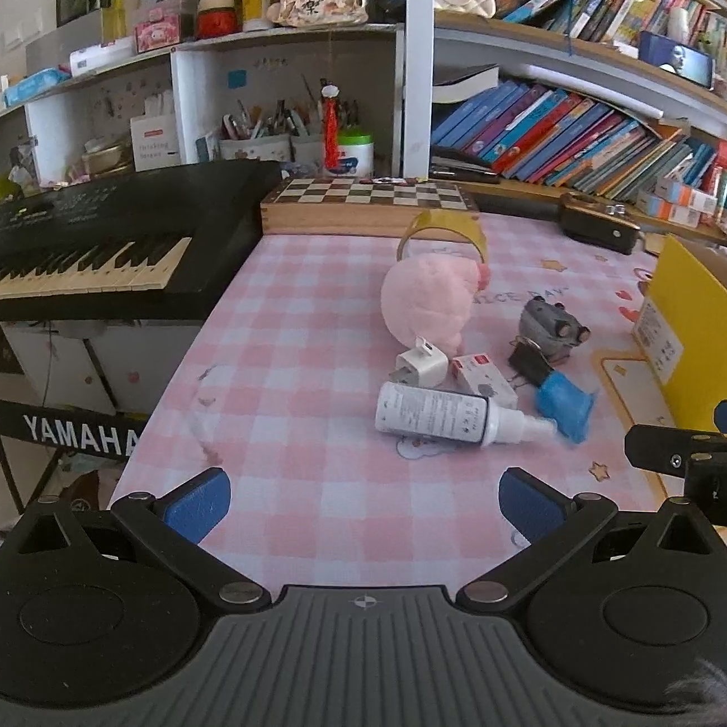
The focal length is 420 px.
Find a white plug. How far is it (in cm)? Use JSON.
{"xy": [423, 367], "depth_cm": 29.4}
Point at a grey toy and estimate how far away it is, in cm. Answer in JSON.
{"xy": [544, 324], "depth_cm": 30.8}
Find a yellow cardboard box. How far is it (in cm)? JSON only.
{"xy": [721, 329], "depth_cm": 23.0}
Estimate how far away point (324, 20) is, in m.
0.44
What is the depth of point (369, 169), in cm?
68.3
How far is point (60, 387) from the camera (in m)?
1.04
